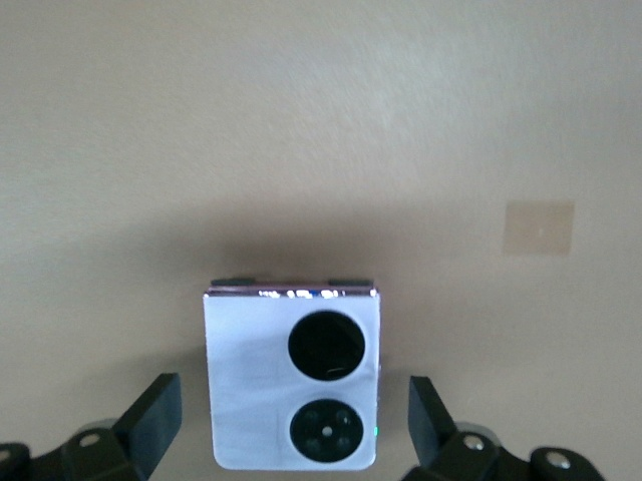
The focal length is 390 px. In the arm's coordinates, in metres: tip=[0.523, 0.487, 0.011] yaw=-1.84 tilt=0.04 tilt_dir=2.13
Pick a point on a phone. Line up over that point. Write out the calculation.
Phone: pixel (251, 381)
Going straight down, the gripper lands at: (297, 383)
Error right in the image ≈ -0.015 m
Error up in the image ≈ 0.012 m
Image right, in the arm's axes = (cos(yaw), sin(yaw)) = (cos(-1.84), sin(-1.84)) = (-0.266, -0.964)
Image up, in the arm's axes = (-sin(yaw), cos(yaw)) = (0.964, -0.266)
Move = error right × image right + error up × image up = -0.015 × (-0.266, -0.964) + 0.012 × (0.964, -0.266) = (0.016, 0.011) m
New position = tip + move = (0.523, 0.487) + (0.016, 0.011) = (0.539, 0.498) m
Distance to move = √(0.016² + 0.011²) = 0.019 m
Lined up to begin with (within 0.02 m)? 0.019 < 0.02, so yes
